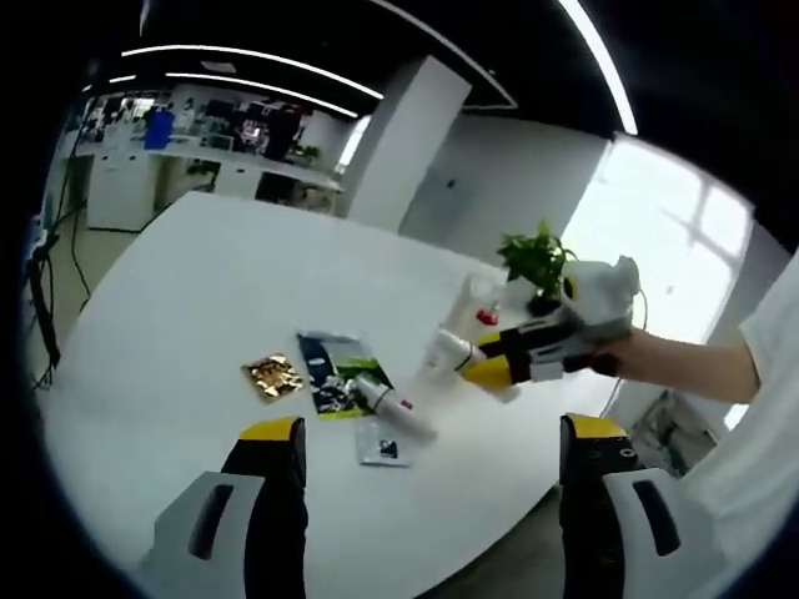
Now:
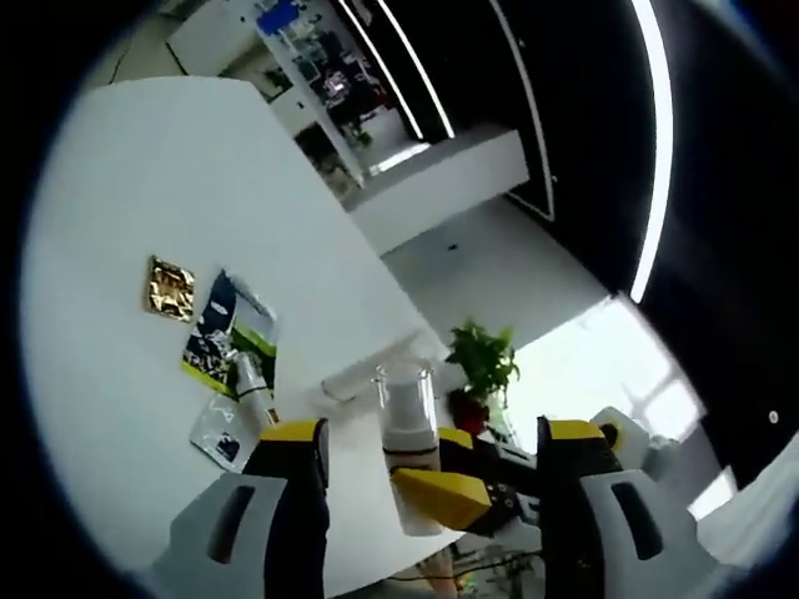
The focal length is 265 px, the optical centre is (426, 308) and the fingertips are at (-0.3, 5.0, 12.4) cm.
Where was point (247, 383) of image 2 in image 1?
[374, 396]
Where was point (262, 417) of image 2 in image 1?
[399, 412]
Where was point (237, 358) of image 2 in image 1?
[355, 384]
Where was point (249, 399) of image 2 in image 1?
[382, 406]
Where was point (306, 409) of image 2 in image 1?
[425, 386]
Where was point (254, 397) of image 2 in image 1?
[385, 402]
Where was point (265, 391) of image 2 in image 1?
[390, 392]
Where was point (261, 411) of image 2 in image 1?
[396, 408]
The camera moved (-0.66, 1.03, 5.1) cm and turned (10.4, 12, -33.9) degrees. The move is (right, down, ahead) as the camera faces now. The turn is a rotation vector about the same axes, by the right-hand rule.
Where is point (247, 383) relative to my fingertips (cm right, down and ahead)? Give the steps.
Same point in image 1: (374, 396)
Lens distortion: too large to triangulate
Depth ~ 20.1 cm
Right of the camera ~ -16.9 cm
Down from the camera ~ 7.2 cm
From the fingertips = (right, down, depth) - fingertips = (-16.9, 7.2, 20.1) - (-0.3, 5.0, 12.4) = (-16.6, 2.2, 7.7) cm
Is that point where the fingertips would close? no
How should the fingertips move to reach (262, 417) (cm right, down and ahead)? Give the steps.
Same point in image 1: (399, 412)
Lens distortion: too large to triangulate
Depth ~ 19.5 cm
Right of the camera ~ -15.1 cm
Down from the camera ~ 10.1 cm
From the fingertips = (right, down, depth) - fingertips = (-15.1, 10.1, 19.5) - (-0.3, 5.0, 12.4) = (-14.8, 5.1, 7.1) cm
Is that point where the fingertips would close? no
